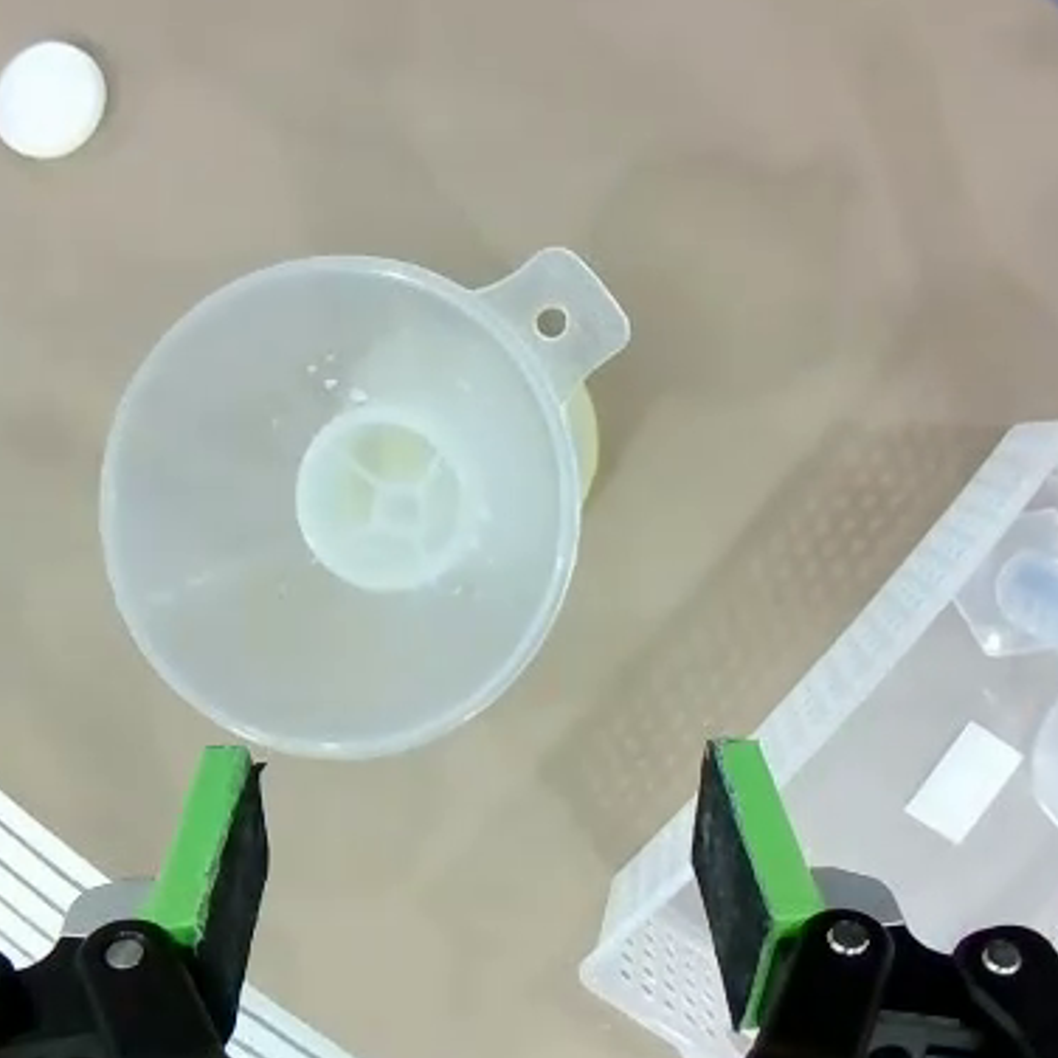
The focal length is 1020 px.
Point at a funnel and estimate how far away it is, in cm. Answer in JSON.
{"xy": [347, 507], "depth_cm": 25.1}
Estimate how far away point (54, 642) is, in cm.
45.9
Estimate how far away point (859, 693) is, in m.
0.34
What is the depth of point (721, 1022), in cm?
39.0
